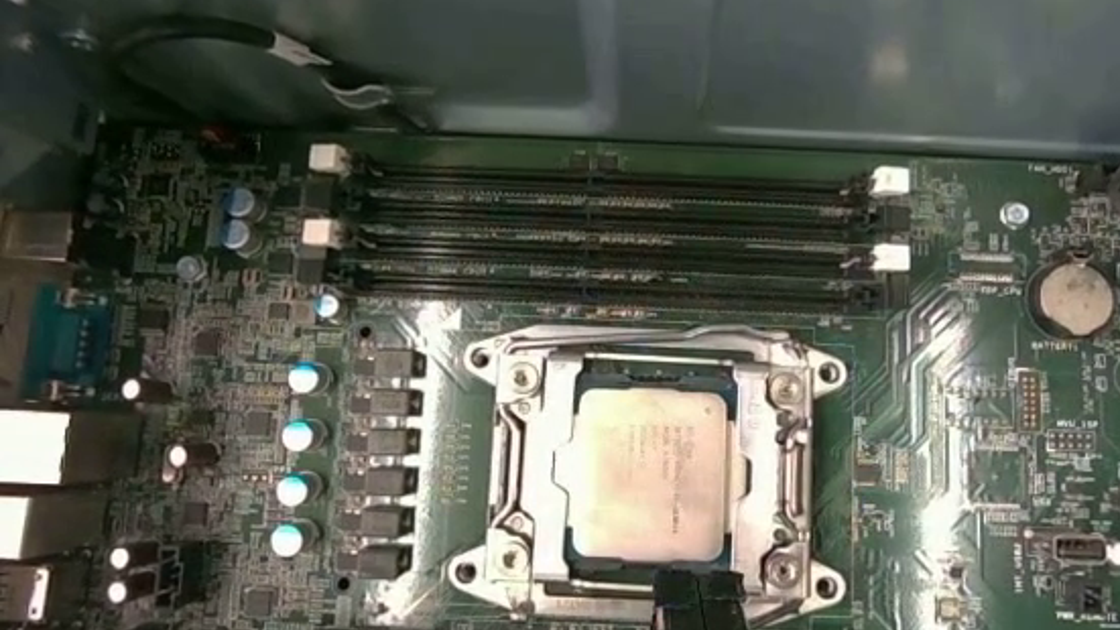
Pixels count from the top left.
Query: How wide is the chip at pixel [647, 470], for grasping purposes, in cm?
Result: The chip at pixel [647, 470] has a width of 4.0 cm.
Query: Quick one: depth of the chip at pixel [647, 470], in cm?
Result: The estimated depth of the chip at pixel [647, 470] from the camera is 20.6 cm.
